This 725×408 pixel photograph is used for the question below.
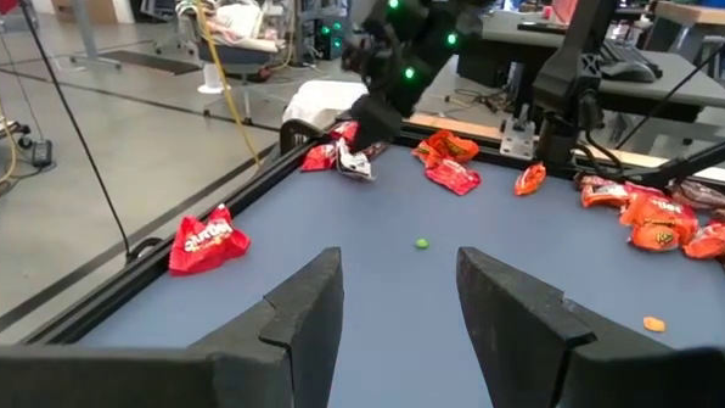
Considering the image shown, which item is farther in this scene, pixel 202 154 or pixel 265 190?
pixel 202 154

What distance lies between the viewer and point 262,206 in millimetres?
502

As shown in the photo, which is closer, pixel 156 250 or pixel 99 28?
pixel 156 250

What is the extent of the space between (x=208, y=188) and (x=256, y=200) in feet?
6.13

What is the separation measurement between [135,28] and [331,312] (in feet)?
21.38

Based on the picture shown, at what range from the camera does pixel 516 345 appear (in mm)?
72

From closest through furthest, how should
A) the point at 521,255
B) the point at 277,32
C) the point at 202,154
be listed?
the point at 521,255 < the point at 202,154 < the point at 277,32

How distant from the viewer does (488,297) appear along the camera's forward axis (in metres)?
0.08

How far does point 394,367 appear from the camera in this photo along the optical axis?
0.31 m

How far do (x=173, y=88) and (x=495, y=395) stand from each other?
4.29m

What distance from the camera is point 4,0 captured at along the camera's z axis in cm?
460.5

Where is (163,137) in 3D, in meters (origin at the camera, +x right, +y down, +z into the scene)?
(-1.432, -0.482, 2.826)

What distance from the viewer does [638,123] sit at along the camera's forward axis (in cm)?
86.7

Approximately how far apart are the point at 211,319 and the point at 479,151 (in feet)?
1.57

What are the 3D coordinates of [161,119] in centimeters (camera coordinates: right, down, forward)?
(-159.1, -66.4, 310.1)

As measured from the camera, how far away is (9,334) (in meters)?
1.33

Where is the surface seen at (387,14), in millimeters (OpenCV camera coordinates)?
(25, -195, 404)

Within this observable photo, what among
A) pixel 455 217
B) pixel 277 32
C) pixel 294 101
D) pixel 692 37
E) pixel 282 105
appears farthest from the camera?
pixel 282 105

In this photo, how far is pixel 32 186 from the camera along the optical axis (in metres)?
2.15

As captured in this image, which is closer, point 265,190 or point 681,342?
point 681,342

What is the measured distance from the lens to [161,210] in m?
2.02

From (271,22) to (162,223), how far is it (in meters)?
1.89

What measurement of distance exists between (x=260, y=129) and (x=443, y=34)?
2744 mm
